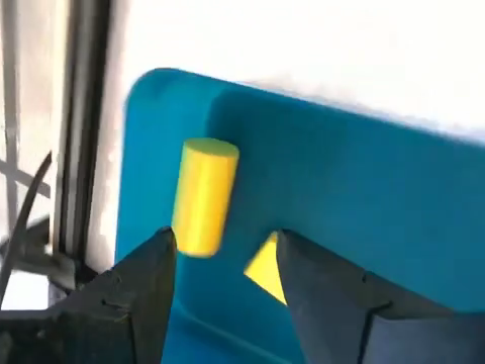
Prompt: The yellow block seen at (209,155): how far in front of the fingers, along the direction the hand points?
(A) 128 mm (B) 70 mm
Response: B

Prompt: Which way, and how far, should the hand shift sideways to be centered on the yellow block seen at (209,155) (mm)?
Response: 4 mm to the left

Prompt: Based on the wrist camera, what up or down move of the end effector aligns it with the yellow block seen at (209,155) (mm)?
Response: 12 mm up

